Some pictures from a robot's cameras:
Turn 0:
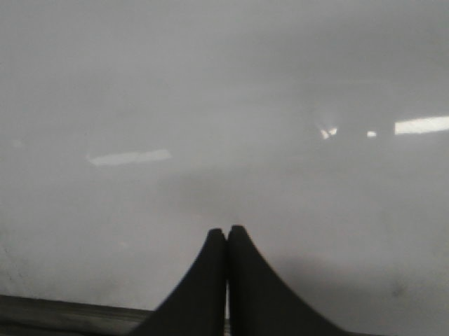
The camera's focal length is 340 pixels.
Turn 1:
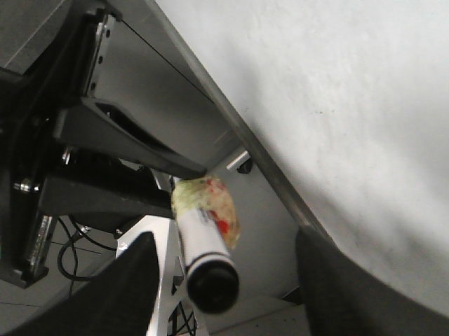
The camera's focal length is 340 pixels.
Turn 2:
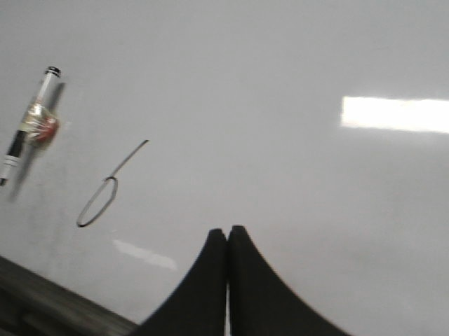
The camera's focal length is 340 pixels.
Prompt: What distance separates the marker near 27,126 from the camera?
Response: 36.0 cm

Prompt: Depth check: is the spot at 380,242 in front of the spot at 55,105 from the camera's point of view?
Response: yes

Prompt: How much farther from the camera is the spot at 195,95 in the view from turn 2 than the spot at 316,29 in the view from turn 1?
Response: 11.6 cm

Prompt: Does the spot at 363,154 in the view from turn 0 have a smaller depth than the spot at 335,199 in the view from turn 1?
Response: yes

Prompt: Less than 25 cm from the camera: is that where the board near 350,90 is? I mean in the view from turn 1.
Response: yes

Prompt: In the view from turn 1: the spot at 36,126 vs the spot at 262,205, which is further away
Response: the spot at 262,205

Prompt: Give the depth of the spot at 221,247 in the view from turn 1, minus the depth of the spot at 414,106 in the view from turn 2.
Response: -11.7 cm

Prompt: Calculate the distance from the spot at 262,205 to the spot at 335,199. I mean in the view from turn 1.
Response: 122.8 cm

